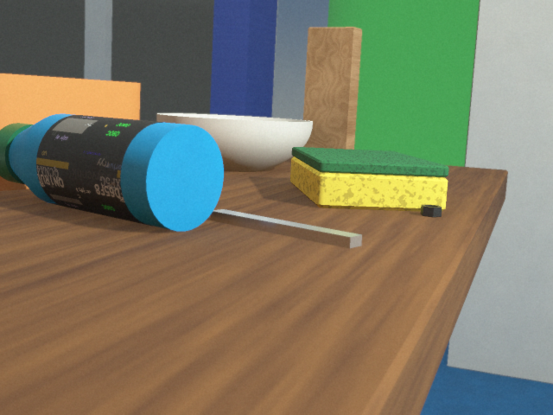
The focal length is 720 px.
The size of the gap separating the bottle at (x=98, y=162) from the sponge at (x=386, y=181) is 3.2 inches.
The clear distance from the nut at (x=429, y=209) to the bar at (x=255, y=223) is 3.7 inches.
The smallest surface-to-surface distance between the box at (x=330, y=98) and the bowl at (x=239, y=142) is 1.0 inches.
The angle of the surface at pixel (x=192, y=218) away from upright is 0°.
